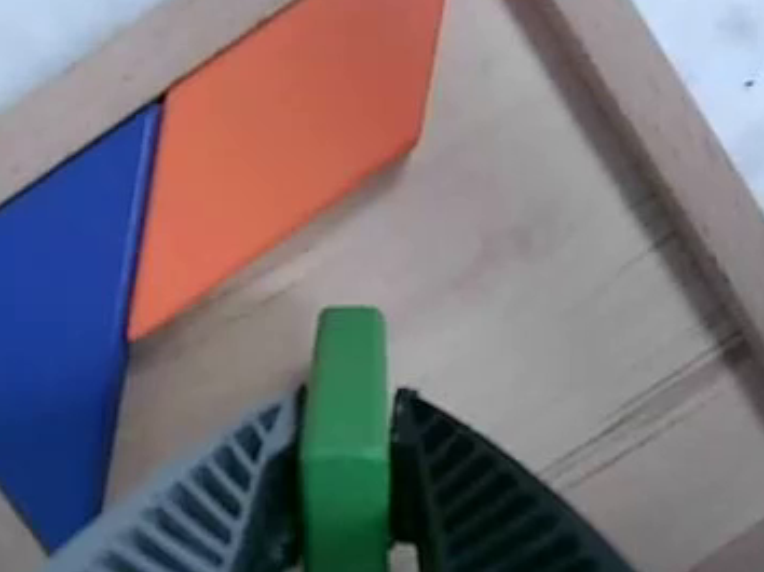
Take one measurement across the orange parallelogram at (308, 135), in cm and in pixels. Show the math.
Real size: about 2.6 cm
Endpoints: (241, 40), (348, 192)
Size in the image = sqrt((348 - 241)^2 + (192 - 40)^2) = 186 px
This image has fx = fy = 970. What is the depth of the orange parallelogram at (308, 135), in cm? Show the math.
Distance = focal length * real size / size in the image = 970 * 2.6 / 186 = 13.6 cm
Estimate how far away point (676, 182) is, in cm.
14.1
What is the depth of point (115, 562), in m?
0.094
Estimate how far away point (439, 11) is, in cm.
13.7
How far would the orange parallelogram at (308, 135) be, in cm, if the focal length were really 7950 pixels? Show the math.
Distance = focal length * real size / size in the image = 7950 * 2.6 / 186 = 111.1 cm
